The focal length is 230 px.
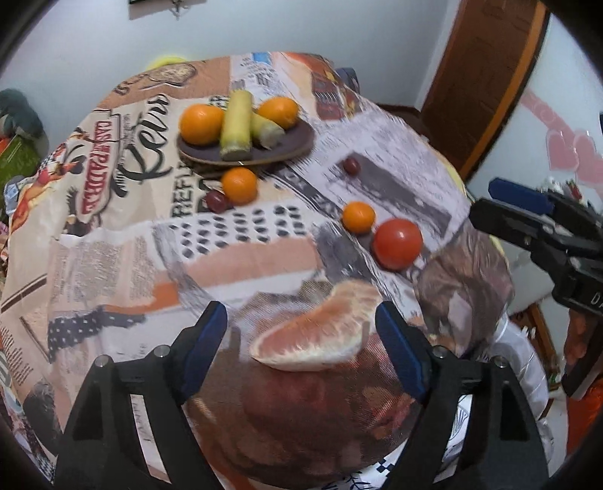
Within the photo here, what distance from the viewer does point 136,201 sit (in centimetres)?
21.6

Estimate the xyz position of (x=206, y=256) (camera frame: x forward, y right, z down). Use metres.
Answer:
(0.190, -0.083, 0.012)

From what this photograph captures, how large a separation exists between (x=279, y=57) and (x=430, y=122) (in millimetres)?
1920

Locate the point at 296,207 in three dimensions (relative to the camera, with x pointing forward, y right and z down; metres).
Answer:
(0.233, -0.006, -0.036)

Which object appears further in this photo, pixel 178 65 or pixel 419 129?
pixel 419 129

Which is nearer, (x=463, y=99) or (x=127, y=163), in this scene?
(x=127, y=163)

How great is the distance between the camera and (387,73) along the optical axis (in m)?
1.43

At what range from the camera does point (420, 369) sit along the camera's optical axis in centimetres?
6.4

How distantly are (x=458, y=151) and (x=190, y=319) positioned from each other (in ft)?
7.37

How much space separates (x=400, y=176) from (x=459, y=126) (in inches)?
76.22

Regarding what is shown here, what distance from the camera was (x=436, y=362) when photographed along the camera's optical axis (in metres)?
0.06

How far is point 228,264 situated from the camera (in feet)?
0.61

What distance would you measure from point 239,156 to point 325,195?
0.11 meters

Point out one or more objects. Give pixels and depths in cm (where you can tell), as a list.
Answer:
- small orange (358, 216): 21.7 cm
- pink grapefruit wedge (320, 331): 13.9 cm
- red tomato (397, 243): 18.9 cm
- wooden door (486, 79)
- dark red grape (216, 200): 21.5 cm
- brown plate (286, 149)

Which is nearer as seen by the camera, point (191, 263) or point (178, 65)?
point (191, 263)

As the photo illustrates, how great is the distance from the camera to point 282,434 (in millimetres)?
102

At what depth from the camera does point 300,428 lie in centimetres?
10.5

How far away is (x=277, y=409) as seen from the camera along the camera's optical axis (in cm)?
11.3
